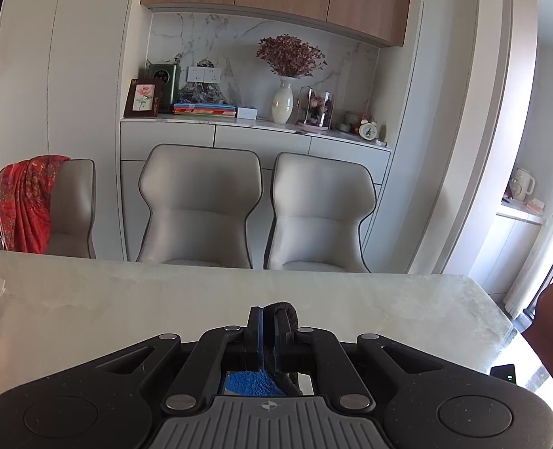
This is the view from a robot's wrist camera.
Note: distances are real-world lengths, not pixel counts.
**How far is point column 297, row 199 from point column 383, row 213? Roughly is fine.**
2ft

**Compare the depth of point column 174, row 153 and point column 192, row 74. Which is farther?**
point column 192, row 74

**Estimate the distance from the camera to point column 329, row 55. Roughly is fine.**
5ft

